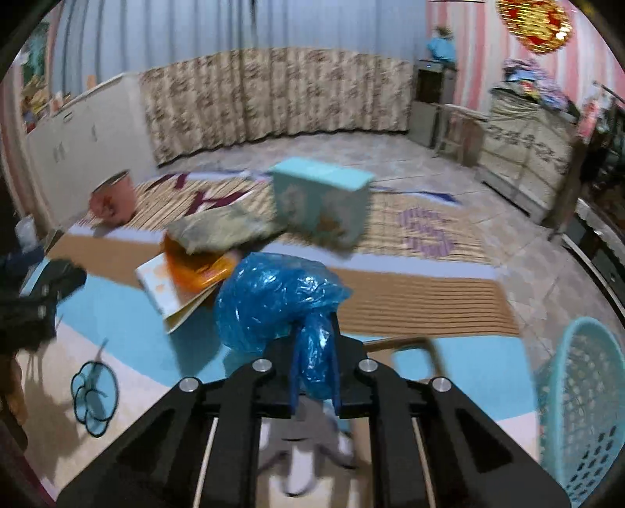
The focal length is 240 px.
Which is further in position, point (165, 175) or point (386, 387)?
point (165, 175)

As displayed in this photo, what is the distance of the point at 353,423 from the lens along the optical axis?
0.417 feet

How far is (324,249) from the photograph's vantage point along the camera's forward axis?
0.258 metres

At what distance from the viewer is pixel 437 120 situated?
202.8cm

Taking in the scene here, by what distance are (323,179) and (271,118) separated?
88.78 inches

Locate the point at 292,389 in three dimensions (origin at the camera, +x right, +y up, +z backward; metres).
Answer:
(-0.007, -0.043, -0.069)

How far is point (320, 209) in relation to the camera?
25.4cm

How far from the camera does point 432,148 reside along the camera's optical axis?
2241mm

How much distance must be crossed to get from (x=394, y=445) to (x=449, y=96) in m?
2.926

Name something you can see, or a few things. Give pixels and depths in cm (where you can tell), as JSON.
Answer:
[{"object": "play mat", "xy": [469, 364], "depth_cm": 15.3}, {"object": "crumpled blue plastic bag", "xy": [274, 297], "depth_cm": 10.8}, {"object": "teal mesh basket", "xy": [582, 410]}]

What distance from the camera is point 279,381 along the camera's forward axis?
0.234ft

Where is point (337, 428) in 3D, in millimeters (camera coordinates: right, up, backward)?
(16, -113, -128)

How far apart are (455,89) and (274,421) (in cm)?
301.8

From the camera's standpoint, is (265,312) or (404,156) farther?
(404,156)

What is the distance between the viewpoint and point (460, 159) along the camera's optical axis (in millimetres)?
1934

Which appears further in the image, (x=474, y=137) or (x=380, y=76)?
(x=380, y=76)

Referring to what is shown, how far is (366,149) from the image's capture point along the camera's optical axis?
6.587ft

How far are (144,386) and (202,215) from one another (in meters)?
0.196
